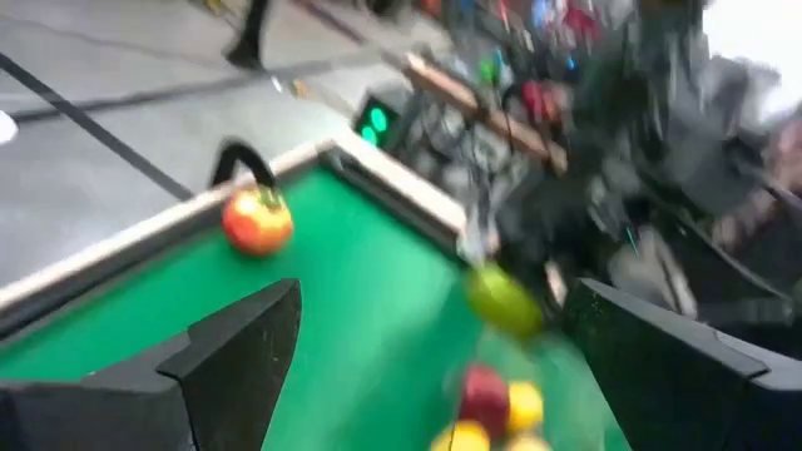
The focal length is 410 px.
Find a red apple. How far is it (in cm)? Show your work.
Pixel: (485, 390)
Edges: (482, 423), (491, 369)
Size in the image = √((491 − 482)² + (423 − 369)²) = 55 px
Real size ≈ 5.7 cm
Depth = focal length × real size / size in the image = 410 × 5.7 / 55 = 42.5 cm
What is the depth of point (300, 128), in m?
2.58
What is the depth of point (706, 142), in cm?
29.2
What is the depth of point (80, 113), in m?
1.77
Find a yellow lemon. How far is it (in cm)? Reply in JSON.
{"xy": [524, 395], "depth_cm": 47.8}
